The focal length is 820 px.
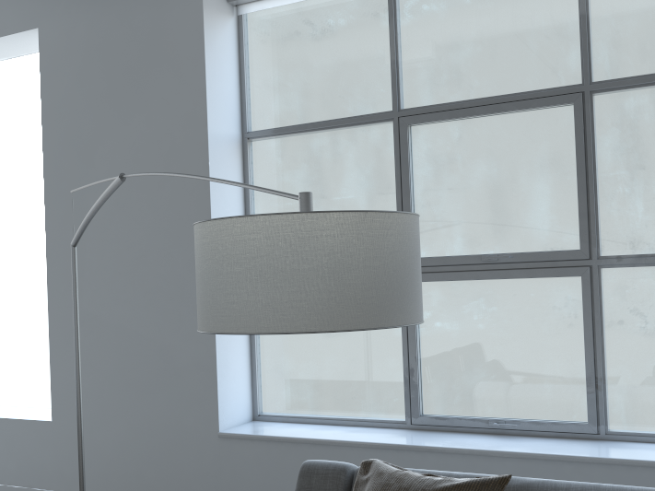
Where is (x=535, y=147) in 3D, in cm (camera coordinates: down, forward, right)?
(-226, 1913, 482)

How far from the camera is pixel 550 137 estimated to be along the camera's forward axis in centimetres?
1920

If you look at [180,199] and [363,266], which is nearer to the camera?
[363,266]

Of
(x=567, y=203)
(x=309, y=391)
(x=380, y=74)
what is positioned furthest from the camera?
(x=567, y=203)

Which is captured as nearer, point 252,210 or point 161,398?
point 161,398

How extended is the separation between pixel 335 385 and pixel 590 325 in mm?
12738

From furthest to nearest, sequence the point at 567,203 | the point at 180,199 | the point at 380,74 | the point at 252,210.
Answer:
the point at 567,203 > the point at 380,74 > the point at 252,210 > the point at 180,199

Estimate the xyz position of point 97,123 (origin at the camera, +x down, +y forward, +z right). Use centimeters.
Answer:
(-67, 452, -128)

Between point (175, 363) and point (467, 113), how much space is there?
195 cm

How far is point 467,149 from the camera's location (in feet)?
60.6

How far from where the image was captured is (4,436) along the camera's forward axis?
482 cm

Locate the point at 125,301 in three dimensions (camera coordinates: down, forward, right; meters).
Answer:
(0.31, 4.41, -1.10)

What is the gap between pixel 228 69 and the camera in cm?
439

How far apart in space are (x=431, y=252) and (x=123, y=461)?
13.9m

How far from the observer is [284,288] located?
136 cm

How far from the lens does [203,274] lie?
4.80 feet

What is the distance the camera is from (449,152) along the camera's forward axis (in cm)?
1842

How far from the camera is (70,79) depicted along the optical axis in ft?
15.2

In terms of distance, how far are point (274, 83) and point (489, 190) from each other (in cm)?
541

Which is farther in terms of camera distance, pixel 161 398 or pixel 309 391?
pixel 309 391

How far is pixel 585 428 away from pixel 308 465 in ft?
4.51

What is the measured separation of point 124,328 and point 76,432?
70 centimetres

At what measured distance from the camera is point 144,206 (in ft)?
14.3
